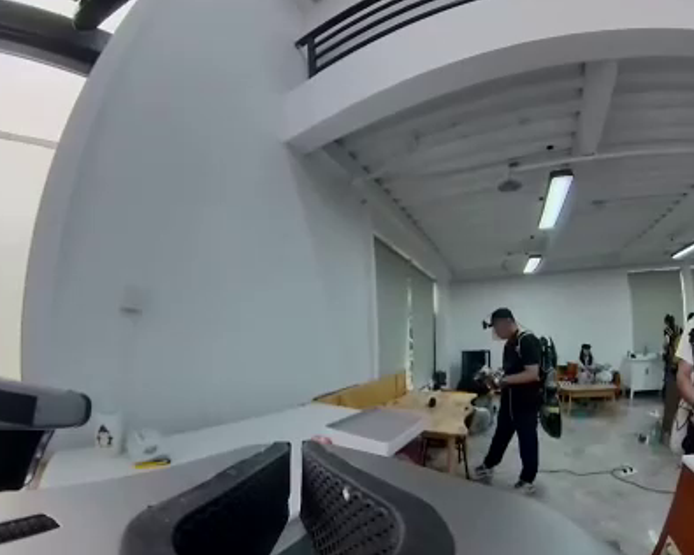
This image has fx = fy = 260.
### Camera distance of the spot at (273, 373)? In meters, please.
1.323 m

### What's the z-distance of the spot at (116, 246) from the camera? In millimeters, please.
748 mm

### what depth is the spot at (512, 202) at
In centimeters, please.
302.2 cm

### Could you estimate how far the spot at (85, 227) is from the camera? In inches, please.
25.7 in

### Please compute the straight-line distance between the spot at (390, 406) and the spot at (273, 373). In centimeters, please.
146.1 cm

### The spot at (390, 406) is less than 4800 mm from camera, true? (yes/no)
yes

